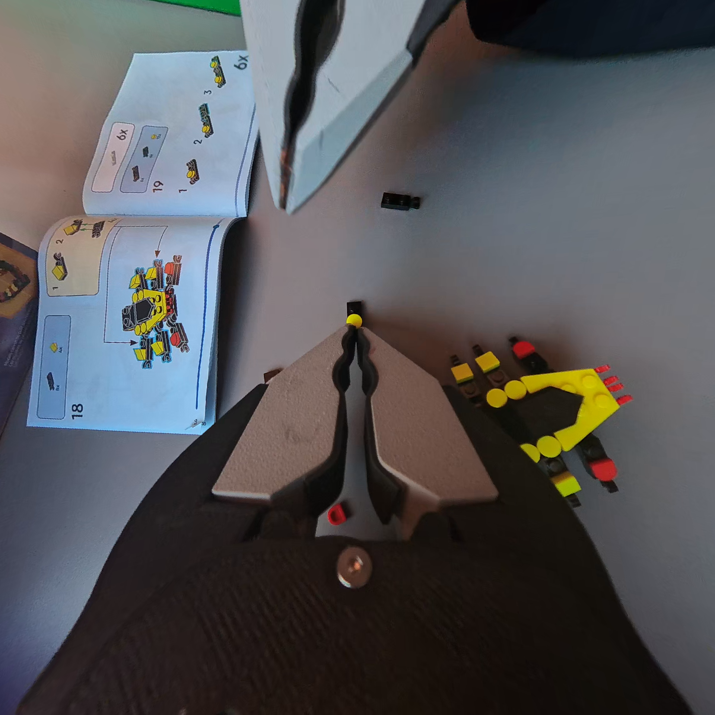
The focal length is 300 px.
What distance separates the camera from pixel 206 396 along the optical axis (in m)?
0.144

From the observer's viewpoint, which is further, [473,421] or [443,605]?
[473,421]

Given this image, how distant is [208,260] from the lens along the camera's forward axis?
152 mm

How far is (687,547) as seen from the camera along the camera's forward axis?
12.8cm

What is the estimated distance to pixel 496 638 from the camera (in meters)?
0.042

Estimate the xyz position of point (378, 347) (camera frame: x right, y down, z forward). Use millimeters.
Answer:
(8, -4, 115)

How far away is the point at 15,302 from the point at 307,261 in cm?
15.0

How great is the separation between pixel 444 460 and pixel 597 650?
37mm

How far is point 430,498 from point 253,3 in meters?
0.150

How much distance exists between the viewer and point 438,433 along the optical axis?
0.079 metres

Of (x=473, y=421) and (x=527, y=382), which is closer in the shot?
(x=473, y=421)

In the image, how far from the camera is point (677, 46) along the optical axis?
18.0 cm

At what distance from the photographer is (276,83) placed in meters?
0.100

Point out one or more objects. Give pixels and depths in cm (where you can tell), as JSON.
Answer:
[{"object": "round yellow stud", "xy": [353, 318]}, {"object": "open instruction booklet", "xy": [135, 309], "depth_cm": 15.4}]

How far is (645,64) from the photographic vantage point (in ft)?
0.614

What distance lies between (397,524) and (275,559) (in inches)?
4.00

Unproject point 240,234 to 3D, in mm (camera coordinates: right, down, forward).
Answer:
(-70, -73, 177)

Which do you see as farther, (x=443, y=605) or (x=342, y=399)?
(x=342, y=399)
